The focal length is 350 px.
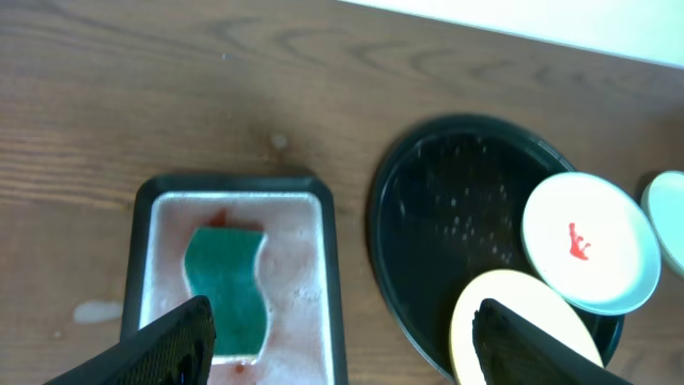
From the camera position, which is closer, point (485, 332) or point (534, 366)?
point (534, 366)

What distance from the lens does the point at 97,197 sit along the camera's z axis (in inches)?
13.62

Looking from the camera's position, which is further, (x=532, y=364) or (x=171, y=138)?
(x=171, y=138)

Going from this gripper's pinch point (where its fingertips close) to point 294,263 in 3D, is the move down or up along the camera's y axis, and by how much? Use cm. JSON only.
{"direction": "down", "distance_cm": 4.1}

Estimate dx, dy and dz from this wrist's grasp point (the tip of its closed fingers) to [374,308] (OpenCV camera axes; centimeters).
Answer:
(3.4, 9.3, 28.5)

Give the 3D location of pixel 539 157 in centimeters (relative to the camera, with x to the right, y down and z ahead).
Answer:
(28.7, -5.2, 50.9)

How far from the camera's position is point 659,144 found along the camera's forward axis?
0.620 metres

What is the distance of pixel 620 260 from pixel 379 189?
338 millimetres

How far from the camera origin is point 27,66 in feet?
1.236

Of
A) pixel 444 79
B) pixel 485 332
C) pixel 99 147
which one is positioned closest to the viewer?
pixel 485 332

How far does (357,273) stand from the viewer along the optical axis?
389 mm

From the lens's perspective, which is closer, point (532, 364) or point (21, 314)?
point (532, 364)

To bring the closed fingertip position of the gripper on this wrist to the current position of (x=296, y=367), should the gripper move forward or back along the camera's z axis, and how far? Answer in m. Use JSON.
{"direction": "forward", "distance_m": 0.234}

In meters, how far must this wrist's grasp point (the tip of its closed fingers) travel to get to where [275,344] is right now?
0.270

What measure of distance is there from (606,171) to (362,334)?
0.483 m

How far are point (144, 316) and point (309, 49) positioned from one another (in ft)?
1.255

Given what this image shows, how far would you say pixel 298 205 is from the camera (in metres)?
0.387

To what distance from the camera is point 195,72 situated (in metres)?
0.428

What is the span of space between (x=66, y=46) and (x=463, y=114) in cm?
50.2

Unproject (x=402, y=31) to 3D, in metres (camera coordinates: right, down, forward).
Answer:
(0.092, -0.257, 0.551)

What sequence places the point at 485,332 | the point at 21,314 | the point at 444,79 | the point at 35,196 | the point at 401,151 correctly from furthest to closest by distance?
1. the point at 444,79
2. the point at 401,151
3. the point at 35,196
4. the point at 21,314
5. the point at 485,332

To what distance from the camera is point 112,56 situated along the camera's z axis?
40.7 cm

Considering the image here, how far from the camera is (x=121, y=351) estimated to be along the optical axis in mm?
62

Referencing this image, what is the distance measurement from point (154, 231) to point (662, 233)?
0.692m

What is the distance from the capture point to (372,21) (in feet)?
1.776

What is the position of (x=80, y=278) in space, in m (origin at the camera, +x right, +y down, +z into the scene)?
(-0.244, 0.079, 0.317)

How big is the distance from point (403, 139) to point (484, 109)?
172mm
